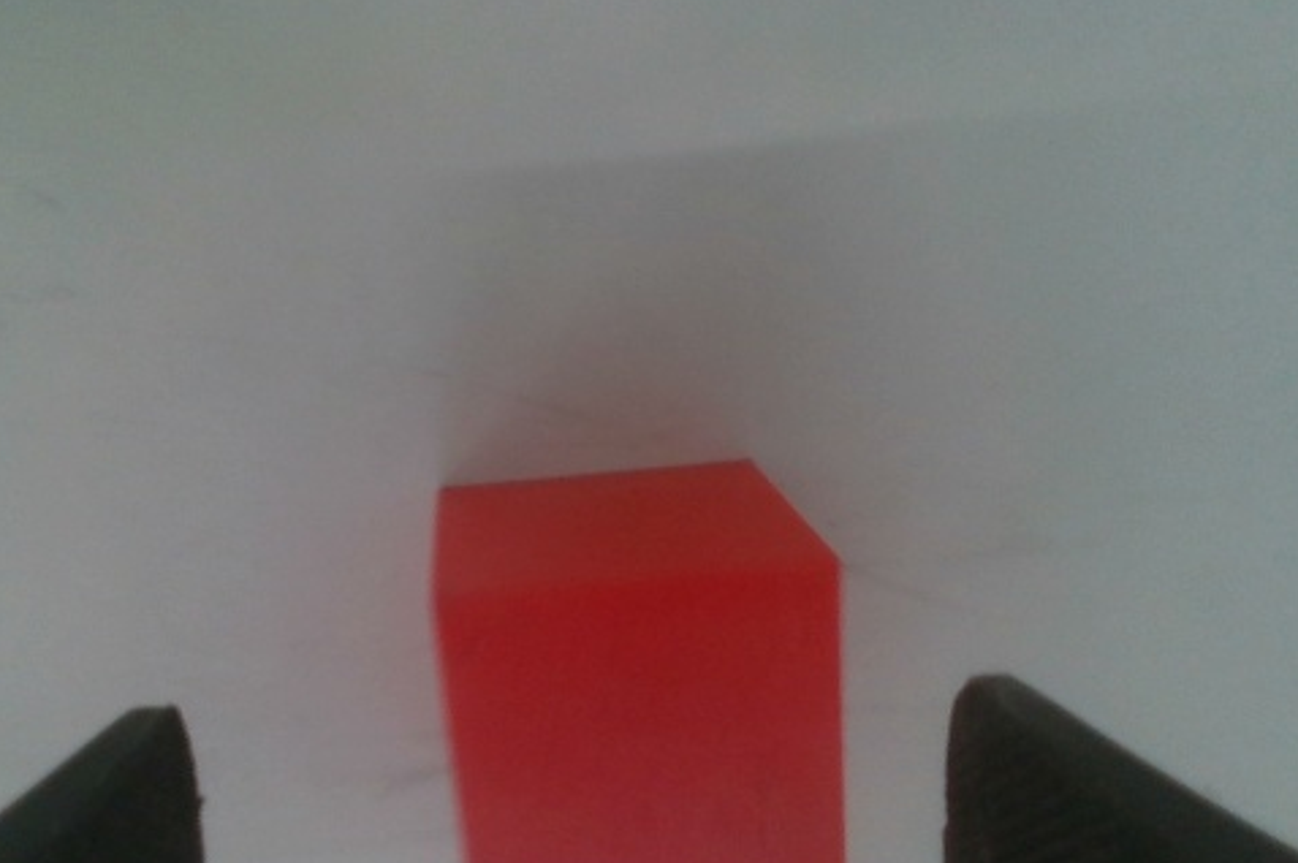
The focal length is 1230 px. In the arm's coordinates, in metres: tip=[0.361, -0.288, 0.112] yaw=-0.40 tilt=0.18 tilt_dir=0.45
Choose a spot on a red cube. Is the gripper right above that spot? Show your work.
Red cube: at (636, 584)
Going straight down, the gripper lands at: (557, 685)
Error right in the picture ≈ 0.010 m
Error up in the picture ≈ 0.012 m
Picture right, in the arm's axes = (cos(yaw), sin(yaw)) = (cos(-0.40), sin(-0.40)) = (0.921, -0.389)
Picture up, in the arm's axes = (-sin(yaw), cos(yaw)) = (0.389, 0.921)
Move = error right × picture right + error up × picture up = 0.010 × (0.921, -0.389) + 0.012 × (0.389, 0.921) = (0.014, 0.007) m
New position = tip + move = (0.361, -0.288) + (0.014, 0.007) = (0.375, -0.281) m
Distance to move = √(0.014² + 0.007²) = 0.016 m
Lined up (within 0.02 m)? 0.016 < 0.02, so yes
